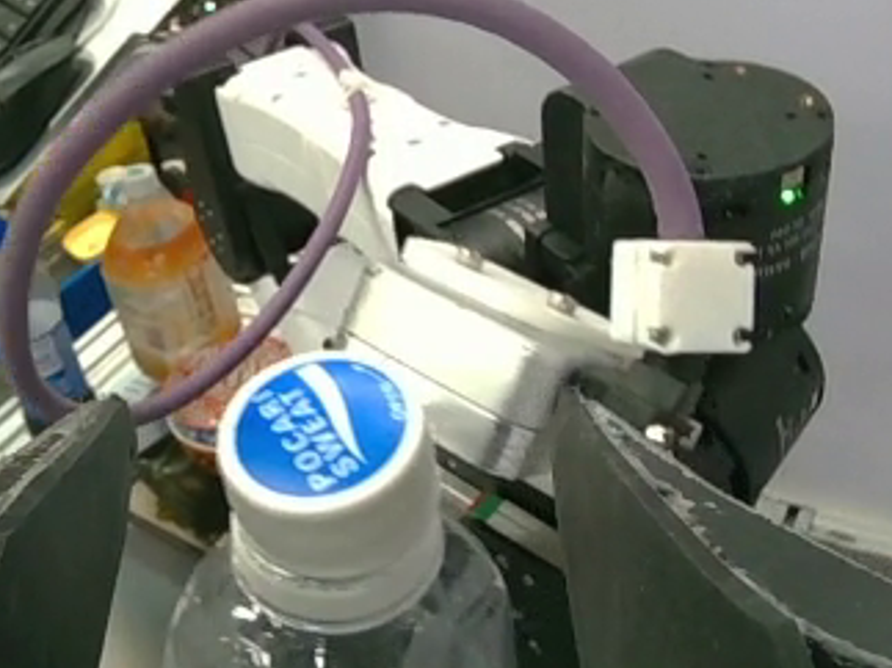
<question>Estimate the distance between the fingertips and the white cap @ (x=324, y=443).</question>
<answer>0.2 in</answer>
